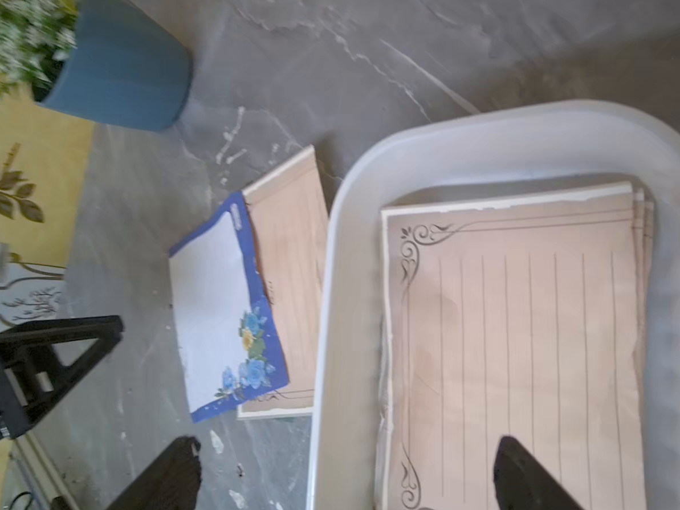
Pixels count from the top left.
Operator: Should you shift left or right to be lined up with the tan stationery paper sheet at column 516, row 278?
Robot: Right
Operator: From the tips of the fingers, how far forward along the approach axis is the tan stationery paper sheet at column 516, row 278? No need to be exact.
Robot: Roughly 12 cm
